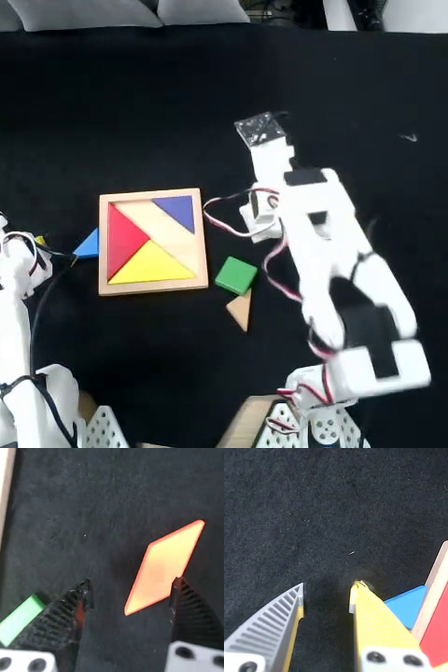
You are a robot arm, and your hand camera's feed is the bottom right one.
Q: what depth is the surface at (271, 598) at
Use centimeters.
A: Maybe 14.6 cm.
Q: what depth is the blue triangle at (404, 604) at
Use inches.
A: The depth is 6.3 in.
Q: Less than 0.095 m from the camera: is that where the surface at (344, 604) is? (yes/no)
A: No
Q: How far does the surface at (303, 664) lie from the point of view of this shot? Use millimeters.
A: The depth is 149 mm.
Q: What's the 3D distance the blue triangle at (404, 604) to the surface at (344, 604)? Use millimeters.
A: About 43 mm.
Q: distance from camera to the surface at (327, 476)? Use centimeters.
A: Maybe 15.8 cm.
